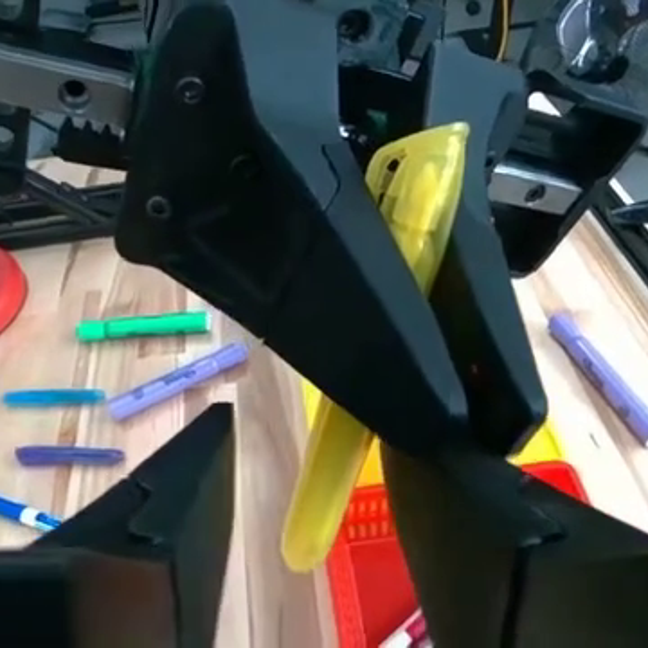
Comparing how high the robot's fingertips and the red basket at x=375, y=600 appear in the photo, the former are higher.
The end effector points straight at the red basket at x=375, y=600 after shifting 6.1 centimetres to the right and 22.8 centimetres down.
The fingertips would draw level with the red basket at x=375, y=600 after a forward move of 17.8 centimetres.
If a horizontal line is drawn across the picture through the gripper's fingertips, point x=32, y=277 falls above it.
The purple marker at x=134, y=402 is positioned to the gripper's left.
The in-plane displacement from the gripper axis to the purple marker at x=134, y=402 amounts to 11.1 centimetres to the left and 16.8 centimetres down.
